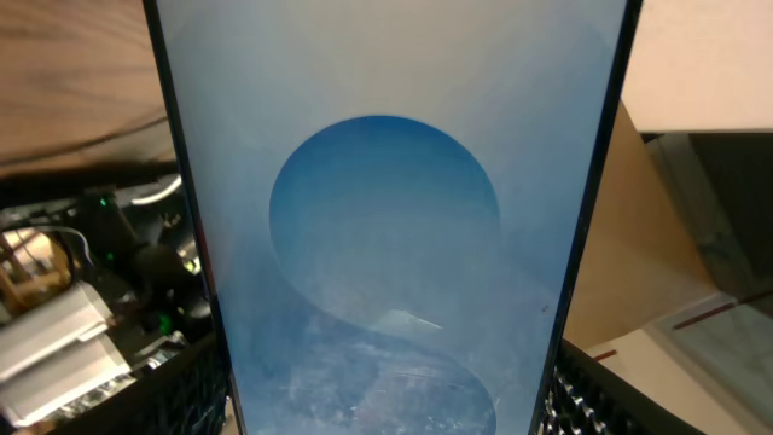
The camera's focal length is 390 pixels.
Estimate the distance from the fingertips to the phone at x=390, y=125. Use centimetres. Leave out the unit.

5.7

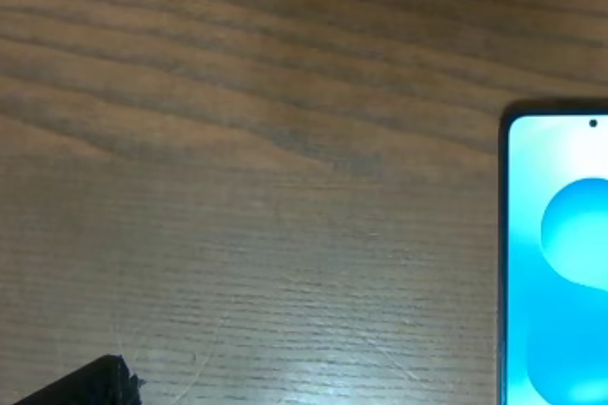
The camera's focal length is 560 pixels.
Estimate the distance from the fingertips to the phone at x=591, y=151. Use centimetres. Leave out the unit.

16.6

